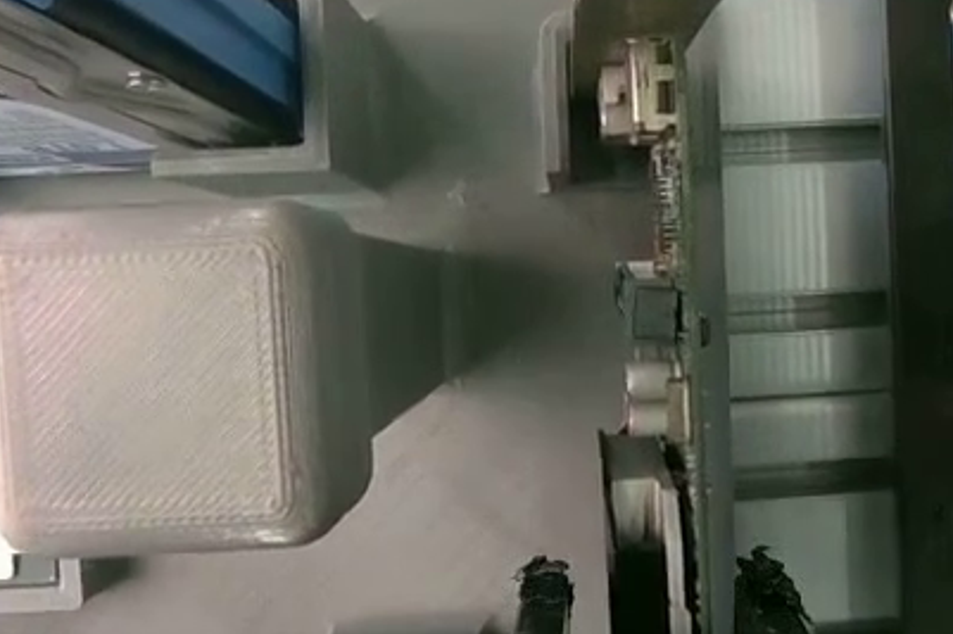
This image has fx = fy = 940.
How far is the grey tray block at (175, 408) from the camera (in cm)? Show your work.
Real size ≈ 2.8 cm
Opposite edges: (163, 208), (185, 552)
Size in the image = √((185 - 163)² + (552 - 208)²) = 345 px
Depth = focal length · real size / size in the image = 940 · 2.8 / 345 = 7.6 cm
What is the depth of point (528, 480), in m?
0.217
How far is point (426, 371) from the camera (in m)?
0.185
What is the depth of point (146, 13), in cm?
11.7
